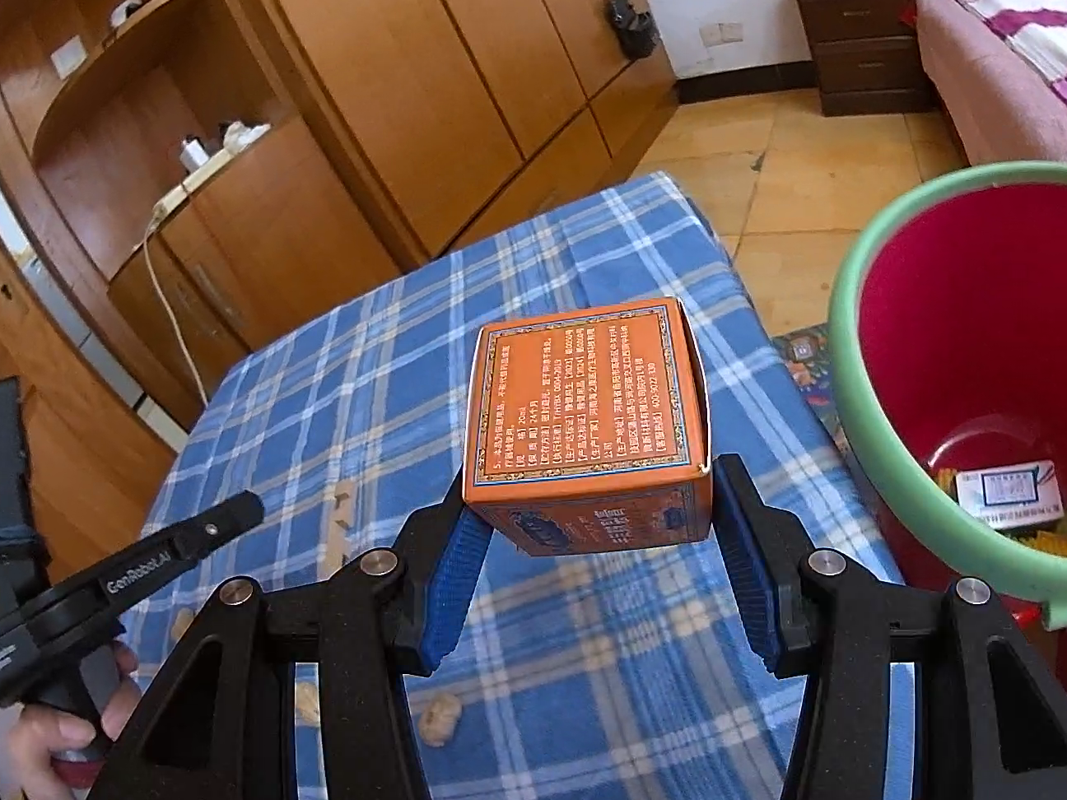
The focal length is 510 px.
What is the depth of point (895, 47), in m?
1.301
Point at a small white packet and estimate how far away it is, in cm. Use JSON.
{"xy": [1008, 490], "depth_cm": 26.8}
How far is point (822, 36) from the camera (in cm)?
139.1
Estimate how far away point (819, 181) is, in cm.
134.6
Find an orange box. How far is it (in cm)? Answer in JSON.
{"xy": [588, 420], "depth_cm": 9.7}
